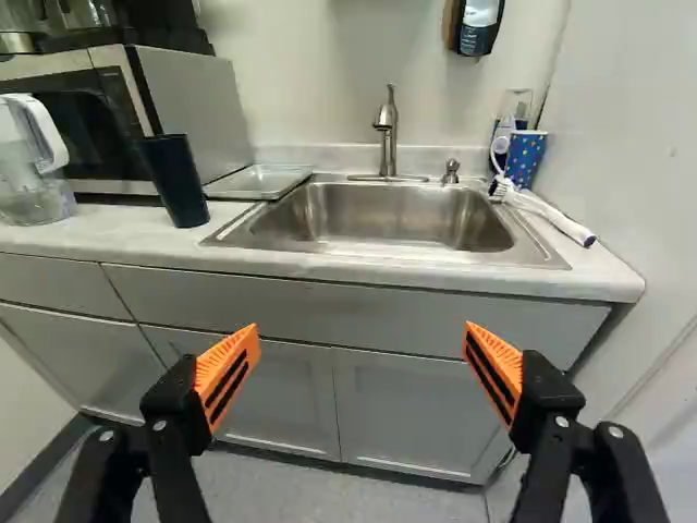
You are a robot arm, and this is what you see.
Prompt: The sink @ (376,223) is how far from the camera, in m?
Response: That's 0.862 m.

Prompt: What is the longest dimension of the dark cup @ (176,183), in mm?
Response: Approximately 170 mm.

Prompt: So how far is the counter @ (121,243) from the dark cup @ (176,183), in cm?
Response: approx 15.9 cm

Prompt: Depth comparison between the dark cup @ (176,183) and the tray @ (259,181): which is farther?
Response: It would be the tray.

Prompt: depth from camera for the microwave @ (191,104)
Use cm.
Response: The microwave @ (191,104) sits about 62.7 cm away.

